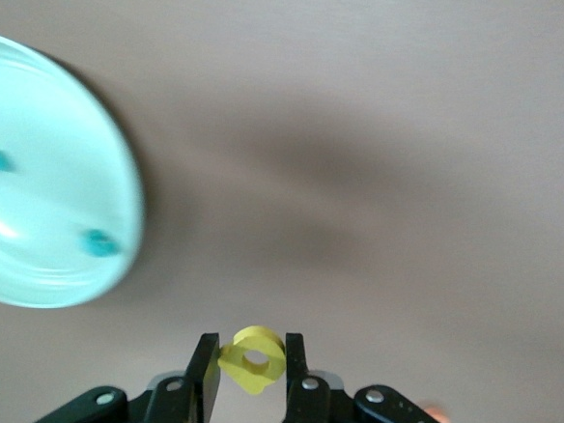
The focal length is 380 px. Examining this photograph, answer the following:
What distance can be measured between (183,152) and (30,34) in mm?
121

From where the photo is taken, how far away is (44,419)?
9.9 centimetres

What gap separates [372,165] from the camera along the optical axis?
9.71 inches

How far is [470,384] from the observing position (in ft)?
1.011

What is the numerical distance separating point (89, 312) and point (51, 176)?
0.406ft

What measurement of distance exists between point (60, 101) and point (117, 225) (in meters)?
0.091

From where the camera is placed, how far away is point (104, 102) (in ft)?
0.809

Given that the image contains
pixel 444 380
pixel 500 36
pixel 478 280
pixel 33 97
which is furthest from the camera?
pixel 444 380

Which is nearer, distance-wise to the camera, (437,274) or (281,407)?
(437,274)

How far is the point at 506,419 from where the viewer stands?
31.9cm

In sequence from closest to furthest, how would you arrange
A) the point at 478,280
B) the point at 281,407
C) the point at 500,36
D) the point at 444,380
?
the point at 500,36 → the point at 478,280 → the point at 444,380 → the point at 281,407

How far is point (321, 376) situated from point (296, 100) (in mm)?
169

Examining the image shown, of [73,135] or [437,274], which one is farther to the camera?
[437,274]

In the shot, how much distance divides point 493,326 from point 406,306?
0.225ft

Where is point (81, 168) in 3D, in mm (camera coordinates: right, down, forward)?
(-142, -31, 261)

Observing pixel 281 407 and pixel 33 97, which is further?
pixel 281 407

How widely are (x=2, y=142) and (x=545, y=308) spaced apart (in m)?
0.410

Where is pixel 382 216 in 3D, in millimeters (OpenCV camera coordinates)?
(69, 4, 260)

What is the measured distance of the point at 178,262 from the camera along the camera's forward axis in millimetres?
289

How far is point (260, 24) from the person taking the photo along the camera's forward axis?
0.725 ft

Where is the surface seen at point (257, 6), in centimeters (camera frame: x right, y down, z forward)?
(-1.4, -12.0, 21.7)

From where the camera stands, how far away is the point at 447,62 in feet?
0.720

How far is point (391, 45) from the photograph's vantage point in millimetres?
219
